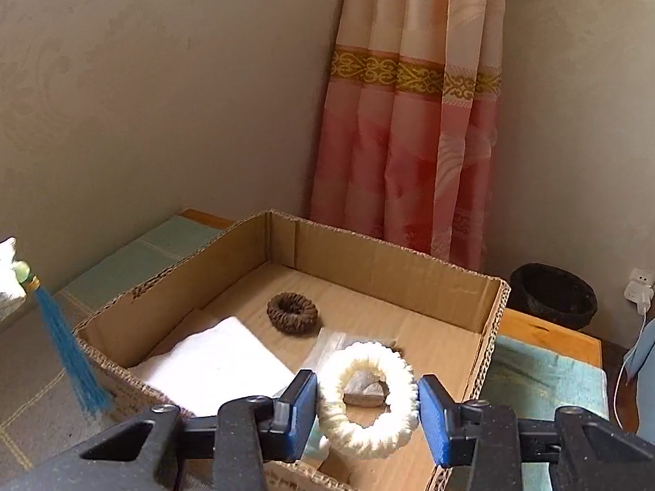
Along the camera's depth axis, is the cream knitted scrunchie at pixel (390, 432) closer or farther than the dark brown scrunchie at pixel (291, 313)?
closer
With respect to the image's vertical axis, is the dark brown scrunchie at pixel (291, 313) displaced down or up from the cream knitted scrunchie at pixel (390, 432)?
up
Horizontally in the photo, is the path from the cream knitted scrunchie at pixel (390, 432) to the dark brown scrunchie at pixel (291, 313) to the right or to the left?
left
Is the width of the dark brown scrunchie at pixel (291, 313) greater than 2.1 centimeters? True or false?
true
